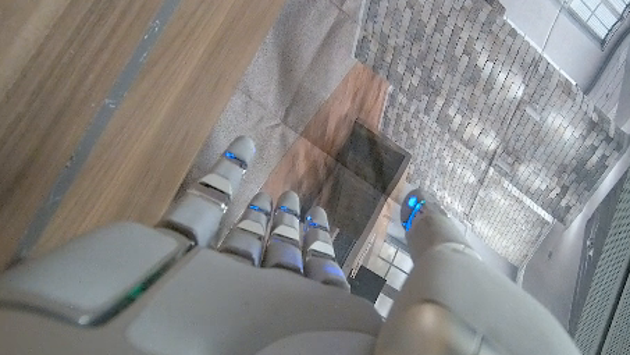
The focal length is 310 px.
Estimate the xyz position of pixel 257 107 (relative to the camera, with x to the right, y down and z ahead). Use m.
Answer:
(-0.093, -0.108, 0.539)

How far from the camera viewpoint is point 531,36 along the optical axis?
656mm

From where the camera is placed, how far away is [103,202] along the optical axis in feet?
0.990

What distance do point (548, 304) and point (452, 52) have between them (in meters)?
0.534

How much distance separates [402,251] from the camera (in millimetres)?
559

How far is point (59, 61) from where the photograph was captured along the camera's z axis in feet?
0.606

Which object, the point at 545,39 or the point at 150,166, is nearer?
the point at 150,166

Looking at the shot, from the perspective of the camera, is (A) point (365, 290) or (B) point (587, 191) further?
(B) point (587, 191)

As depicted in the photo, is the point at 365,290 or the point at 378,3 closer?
the point at 365,290

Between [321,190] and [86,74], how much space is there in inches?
14.99

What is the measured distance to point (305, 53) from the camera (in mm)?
558

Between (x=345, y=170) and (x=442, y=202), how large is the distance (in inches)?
8.00

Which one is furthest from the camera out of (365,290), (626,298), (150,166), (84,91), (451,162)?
(626,298)

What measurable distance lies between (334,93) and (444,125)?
228 millimetres

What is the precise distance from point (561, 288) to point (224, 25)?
2.563ft

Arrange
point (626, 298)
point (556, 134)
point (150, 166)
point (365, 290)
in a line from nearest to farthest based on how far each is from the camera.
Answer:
point (150, 166) → point (365, 290) → point (556, 134) → point (626, 298)

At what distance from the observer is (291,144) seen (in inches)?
21.54

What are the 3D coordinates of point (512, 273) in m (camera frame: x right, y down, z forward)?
(0.413, 0.185, 0.597)

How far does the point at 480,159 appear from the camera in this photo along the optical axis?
604 millimetres

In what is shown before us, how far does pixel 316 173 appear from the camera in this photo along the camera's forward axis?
1.799 ft

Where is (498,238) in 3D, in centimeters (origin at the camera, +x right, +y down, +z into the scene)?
(38.0, 11.7, 59.7)

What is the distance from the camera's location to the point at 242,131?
0.526m

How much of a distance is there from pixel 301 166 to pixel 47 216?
351 millimetres
